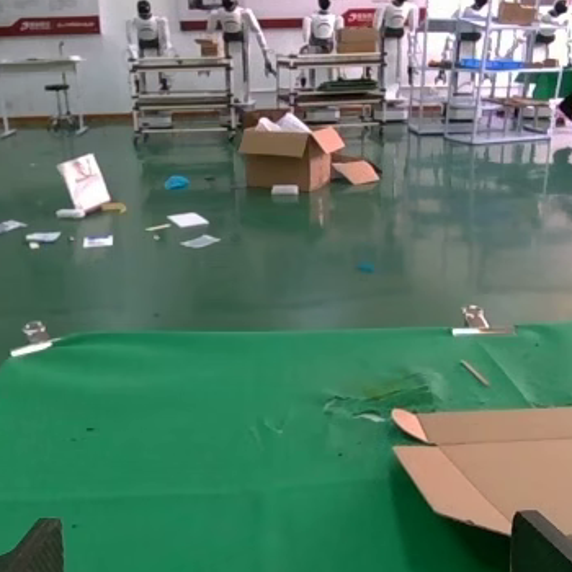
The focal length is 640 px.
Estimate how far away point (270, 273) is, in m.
3.02
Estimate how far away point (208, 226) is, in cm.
366.9
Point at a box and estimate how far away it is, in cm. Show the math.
Pixel: (278, 157)
Endpoints: (245, 159), (330, 159)
Size in the image = 330 - 245 = 85 px
True size ~ 57.3 cm
Distance from the camera = focal length * true size / size in the image = 640 * 57.3 / 85 = 431.4 cm
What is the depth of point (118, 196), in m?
4.25
